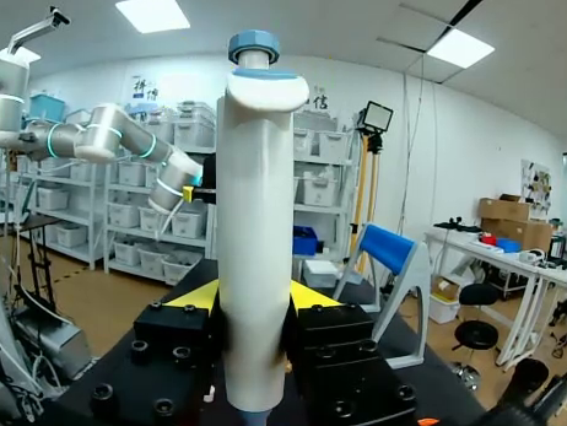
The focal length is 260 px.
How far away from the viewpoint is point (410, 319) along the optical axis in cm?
208.9

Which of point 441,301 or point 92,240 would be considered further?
point 92,240

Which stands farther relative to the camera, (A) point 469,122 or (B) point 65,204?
(A) point 469,122

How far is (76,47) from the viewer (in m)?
1.934

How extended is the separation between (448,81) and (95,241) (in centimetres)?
471.4

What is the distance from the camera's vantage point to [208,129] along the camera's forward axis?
7.555 feet

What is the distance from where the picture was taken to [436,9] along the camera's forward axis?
1.317 m

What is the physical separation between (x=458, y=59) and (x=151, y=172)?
341.7cm

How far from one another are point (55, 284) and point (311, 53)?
3599mm

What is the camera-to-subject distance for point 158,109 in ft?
6.944

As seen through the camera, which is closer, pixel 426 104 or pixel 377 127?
pixel 377 127

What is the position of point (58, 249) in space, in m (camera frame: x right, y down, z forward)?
(-2.662, 0.529, 2.216)

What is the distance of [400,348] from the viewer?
20.20 inches

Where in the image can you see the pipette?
(253,209)

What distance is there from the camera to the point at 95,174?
211.9cm

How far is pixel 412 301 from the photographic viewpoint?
2.494 metres

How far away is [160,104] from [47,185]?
2049 mm

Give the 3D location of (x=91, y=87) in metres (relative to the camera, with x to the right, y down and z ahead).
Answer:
(-2.614, -1.683, 2.518)
